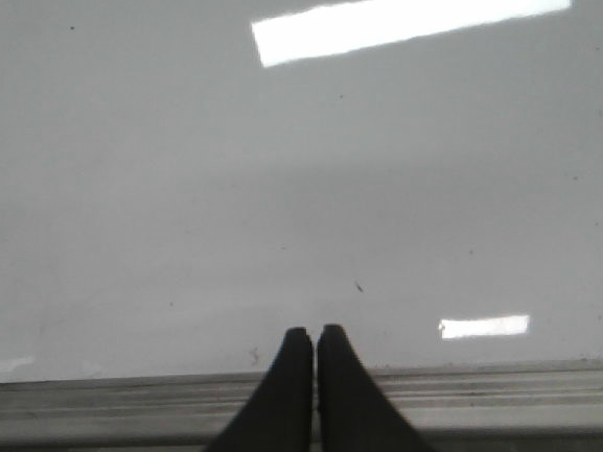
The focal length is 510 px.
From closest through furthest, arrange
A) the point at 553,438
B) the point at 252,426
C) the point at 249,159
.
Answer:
the point at 252,426 → the point at 553,438 → the point at 249,159

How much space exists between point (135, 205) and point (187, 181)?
0.020 metres

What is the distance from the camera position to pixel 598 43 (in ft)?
0.539

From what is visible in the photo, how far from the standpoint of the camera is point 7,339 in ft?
0.602

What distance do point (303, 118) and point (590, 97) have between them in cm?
9.3

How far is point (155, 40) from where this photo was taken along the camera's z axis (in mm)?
184

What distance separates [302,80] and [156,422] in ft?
0.397

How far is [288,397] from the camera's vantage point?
0.083m

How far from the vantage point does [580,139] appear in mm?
163

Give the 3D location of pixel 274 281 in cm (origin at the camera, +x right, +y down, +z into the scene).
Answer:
(-0.9, 1.9, 17.3)

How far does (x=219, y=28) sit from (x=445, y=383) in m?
0.140

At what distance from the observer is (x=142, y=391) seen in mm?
167

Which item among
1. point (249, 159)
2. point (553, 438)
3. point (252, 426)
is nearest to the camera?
point (252, 426)

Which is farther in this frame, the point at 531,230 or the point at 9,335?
the point at 9,335

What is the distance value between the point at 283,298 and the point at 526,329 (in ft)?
0.253

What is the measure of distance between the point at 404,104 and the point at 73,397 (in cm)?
14.5

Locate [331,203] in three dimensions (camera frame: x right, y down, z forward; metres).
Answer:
(0.010, -0.008, 0.172)

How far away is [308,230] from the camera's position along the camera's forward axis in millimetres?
172

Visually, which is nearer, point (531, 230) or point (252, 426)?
point (252, 426)

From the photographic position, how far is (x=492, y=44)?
0.168 meters

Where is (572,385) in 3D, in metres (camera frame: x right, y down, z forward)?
(0.080, 0.047, 0.151)

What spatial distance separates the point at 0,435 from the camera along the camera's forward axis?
170 mm
